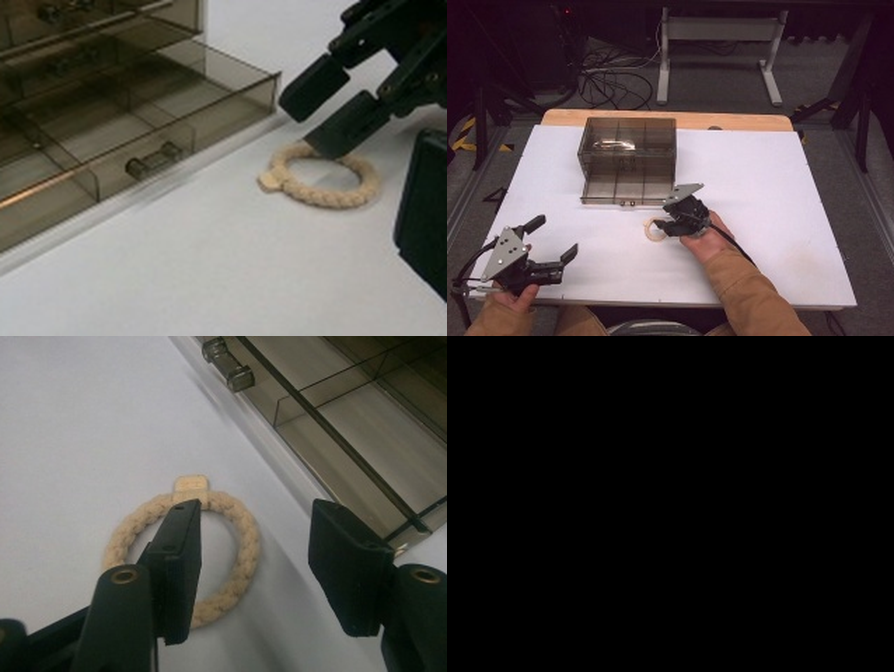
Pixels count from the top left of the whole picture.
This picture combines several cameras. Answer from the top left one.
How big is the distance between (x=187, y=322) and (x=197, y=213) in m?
0.07

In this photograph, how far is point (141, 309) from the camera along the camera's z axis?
22.4 cm

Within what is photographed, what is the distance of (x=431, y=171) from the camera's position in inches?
3.66

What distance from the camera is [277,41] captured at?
0.48 metres

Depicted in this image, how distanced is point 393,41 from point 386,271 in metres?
0.14

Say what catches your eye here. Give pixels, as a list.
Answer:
- cream braided rope ring (334, 197)
- smoky clear drawer box (26, 20)

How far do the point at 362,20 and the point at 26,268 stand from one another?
23.9 centimetres

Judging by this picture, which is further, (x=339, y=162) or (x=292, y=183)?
(x=339, y=162)

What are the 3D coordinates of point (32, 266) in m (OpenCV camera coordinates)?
(-0.094, 0.049, 0.241)

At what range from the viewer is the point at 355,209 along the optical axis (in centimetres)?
28.9

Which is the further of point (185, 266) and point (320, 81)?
point (320, 81)

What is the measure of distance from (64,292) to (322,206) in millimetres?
143

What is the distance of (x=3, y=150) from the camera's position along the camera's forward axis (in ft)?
1.01

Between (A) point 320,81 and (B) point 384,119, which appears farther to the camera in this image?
(A) point 320,81

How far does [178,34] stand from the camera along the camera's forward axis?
0.37 meters

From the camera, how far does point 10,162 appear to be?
0.30 m

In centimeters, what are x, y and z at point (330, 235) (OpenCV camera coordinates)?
(5.1, 3.4, 27.1)

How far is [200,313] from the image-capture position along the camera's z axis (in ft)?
0.74
